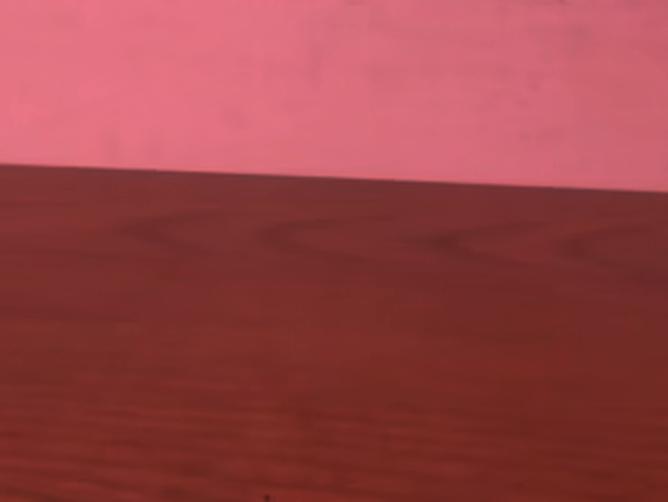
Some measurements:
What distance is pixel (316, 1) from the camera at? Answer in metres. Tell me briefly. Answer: 0.553 meters from the camera.
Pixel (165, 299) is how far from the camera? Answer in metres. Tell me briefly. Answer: Estimated at 0.443 meters.
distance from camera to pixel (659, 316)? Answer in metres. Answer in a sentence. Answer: I'd say 0.493 meters.
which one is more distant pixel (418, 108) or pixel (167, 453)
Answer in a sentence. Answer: Pixel (418, 108) is more distant.
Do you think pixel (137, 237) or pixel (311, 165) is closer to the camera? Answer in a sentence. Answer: It looks like pixel (137, 237) is nearer.
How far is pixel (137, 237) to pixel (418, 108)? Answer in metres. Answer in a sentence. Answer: My estimate is 0.228 meters.
